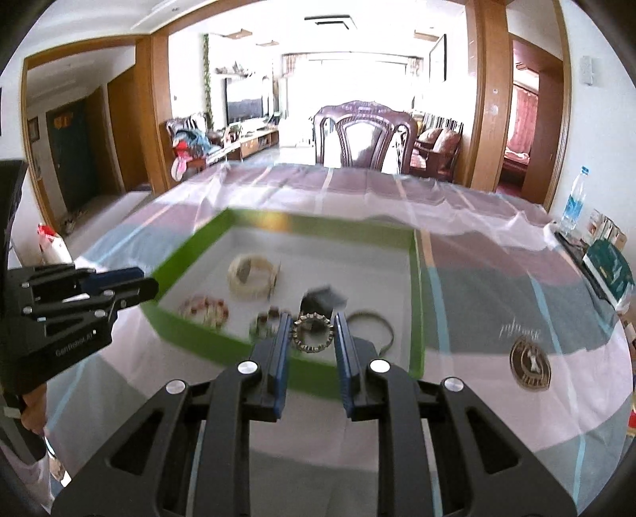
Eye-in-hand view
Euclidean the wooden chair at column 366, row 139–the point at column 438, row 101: 3329 mm
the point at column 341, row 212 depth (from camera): 490 mm
